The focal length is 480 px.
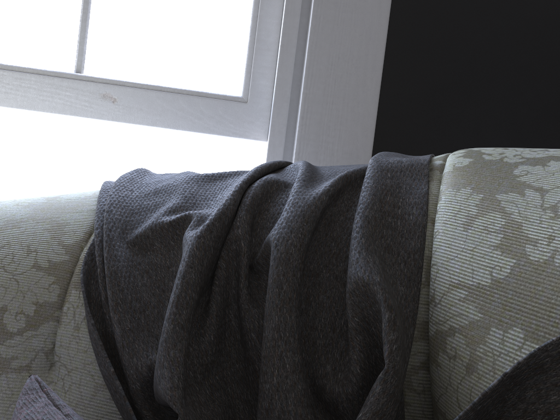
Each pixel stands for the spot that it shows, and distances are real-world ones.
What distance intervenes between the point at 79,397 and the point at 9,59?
3.18 feet

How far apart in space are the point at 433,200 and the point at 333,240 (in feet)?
0.37

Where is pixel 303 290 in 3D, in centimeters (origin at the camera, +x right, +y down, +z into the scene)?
(2, 7, 48)

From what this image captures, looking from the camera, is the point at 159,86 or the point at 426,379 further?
the point at 159,86

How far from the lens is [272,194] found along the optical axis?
22.8 inches

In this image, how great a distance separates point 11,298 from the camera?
540mm

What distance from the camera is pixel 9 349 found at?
0.52 meters

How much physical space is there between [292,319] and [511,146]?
107cm

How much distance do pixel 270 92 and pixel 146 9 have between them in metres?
0.36

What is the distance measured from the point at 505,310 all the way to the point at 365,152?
0.77 m

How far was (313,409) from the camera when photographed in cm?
45

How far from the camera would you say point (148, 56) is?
1177mm

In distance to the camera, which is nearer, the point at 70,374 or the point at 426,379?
the point at 426,379

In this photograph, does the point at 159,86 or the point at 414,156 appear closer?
the point at 414,156

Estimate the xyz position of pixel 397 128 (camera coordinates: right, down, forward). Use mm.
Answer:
(304, -237, 1257)

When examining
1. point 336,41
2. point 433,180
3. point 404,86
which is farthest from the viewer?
point 404,86

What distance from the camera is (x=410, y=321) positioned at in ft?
1.44

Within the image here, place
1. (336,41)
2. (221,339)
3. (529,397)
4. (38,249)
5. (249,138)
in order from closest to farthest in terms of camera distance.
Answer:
(529,397), (221,339), (38,249), (336,41), (249,138)

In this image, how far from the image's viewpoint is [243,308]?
480mm

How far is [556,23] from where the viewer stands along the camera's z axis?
128 centimetres

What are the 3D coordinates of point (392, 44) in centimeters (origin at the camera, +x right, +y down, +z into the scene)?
(29, -45, 125)

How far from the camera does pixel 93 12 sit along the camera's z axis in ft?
3.82

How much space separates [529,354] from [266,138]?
91 cm
